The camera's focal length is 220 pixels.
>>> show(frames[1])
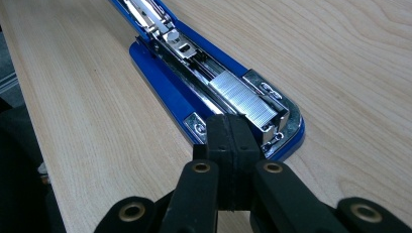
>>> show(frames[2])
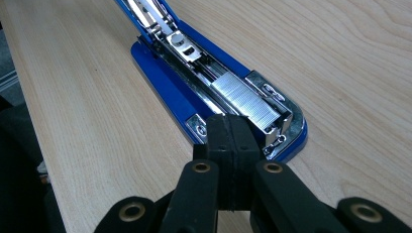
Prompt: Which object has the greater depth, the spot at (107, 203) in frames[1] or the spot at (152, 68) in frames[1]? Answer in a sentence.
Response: The farther one is the spot at (152, 68) in frames[1].

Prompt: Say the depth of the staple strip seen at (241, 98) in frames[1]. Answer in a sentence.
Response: The staple strip seen at (241, 98) in frames[1] sits about 4.3 inches away.

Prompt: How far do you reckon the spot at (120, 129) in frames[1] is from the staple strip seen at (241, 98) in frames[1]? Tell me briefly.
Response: approx 3.4 inches

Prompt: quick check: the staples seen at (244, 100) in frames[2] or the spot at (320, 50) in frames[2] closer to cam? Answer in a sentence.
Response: I'd say the staples seen at (244, 100) in frames[2].

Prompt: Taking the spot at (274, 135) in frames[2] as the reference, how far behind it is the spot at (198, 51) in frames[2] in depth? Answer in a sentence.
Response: My estimate is 1.0 inches.

